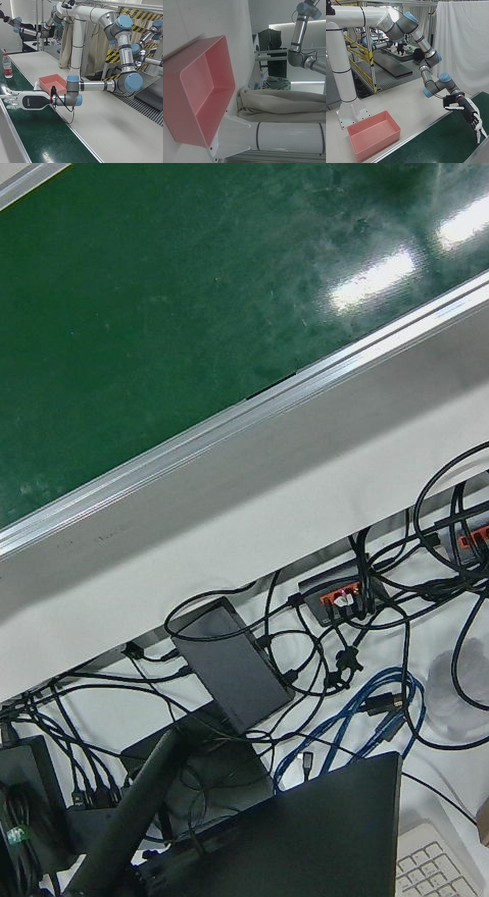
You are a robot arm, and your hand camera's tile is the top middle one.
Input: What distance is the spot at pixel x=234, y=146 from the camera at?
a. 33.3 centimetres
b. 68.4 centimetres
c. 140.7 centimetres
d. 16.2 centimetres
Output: b
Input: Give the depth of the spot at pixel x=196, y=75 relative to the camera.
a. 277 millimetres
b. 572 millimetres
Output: b
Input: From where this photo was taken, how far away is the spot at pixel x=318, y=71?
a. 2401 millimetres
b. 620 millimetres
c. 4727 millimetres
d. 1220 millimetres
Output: d
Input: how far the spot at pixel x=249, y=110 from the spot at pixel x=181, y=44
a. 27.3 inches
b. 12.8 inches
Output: a
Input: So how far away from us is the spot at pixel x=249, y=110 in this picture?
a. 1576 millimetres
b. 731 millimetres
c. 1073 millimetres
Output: c
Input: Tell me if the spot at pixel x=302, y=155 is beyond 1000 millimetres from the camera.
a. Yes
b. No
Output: b
